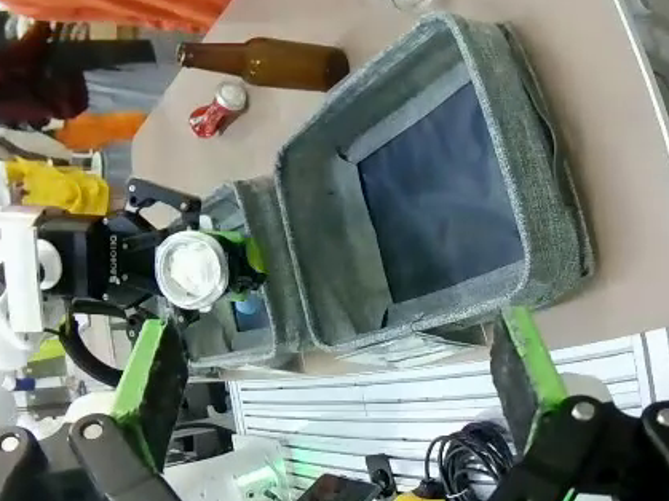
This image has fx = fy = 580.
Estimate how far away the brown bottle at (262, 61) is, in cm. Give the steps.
Actual size ≈ 4.9 cm
Opposite edges: (260, 85), (265, 39)
Apparent size = √((265 − 260)² + (85 − 39)²) = 46 px
Distance from the camera = focal length × actual size ÷ apparent size = 580 × 4.9 ÷ 46 = 61.8 cm
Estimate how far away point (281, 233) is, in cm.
67.9
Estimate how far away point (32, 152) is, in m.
2.603
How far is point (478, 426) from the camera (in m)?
0.655
